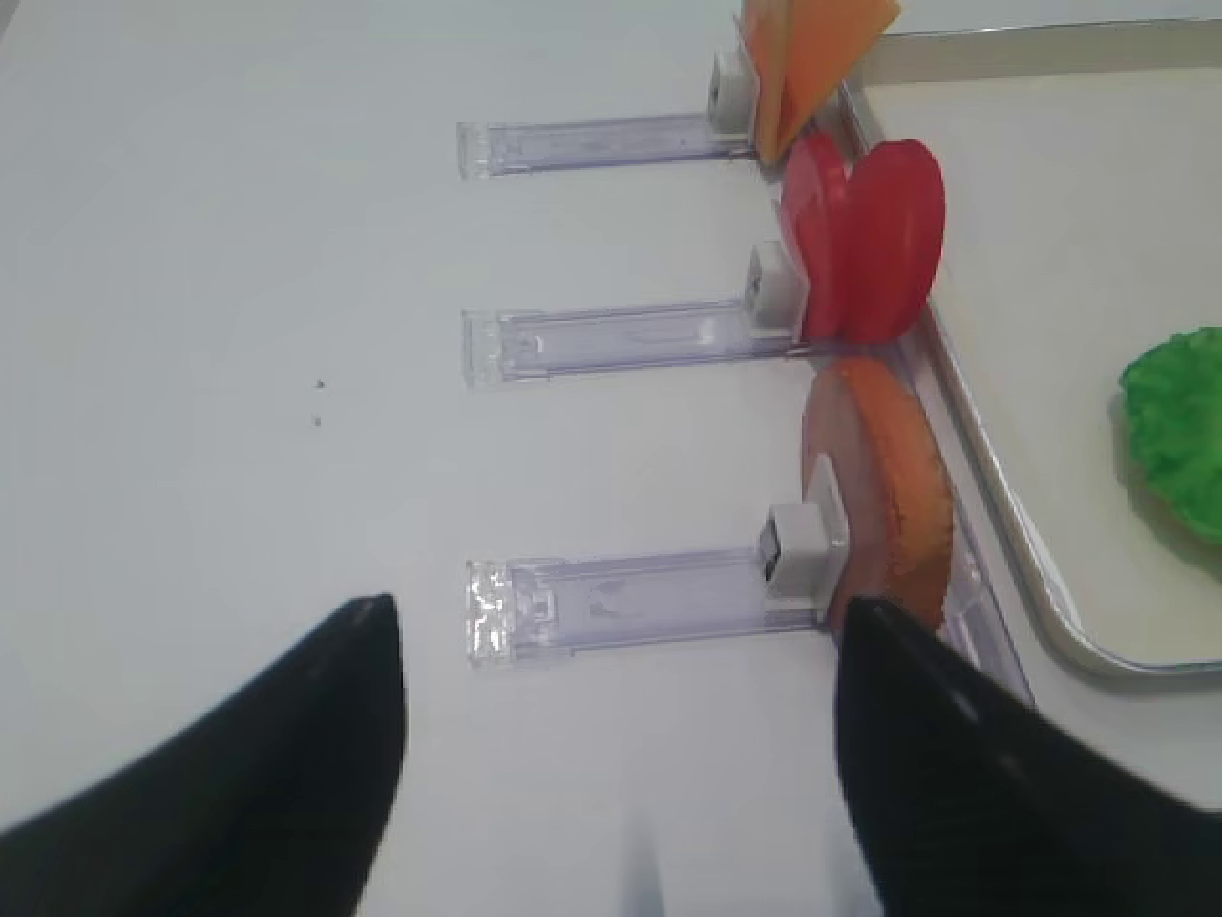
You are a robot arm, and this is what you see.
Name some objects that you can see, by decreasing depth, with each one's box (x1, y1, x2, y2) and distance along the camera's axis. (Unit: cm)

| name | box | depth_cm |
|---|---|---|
| white tray | [842, 21, 1222, 676] | 47.6 |
| orange toy cheese slice | [741, 0, 901, 166] | 44.9 |
| green toy lettuce | [1121, 327, 1222, 543] | 37.3 |
| red toy tomato slice | [781, 134, 850, 340] | 36.4 |
| red toy tomato slice | [838, 139, 947, 344] | 35.5 |

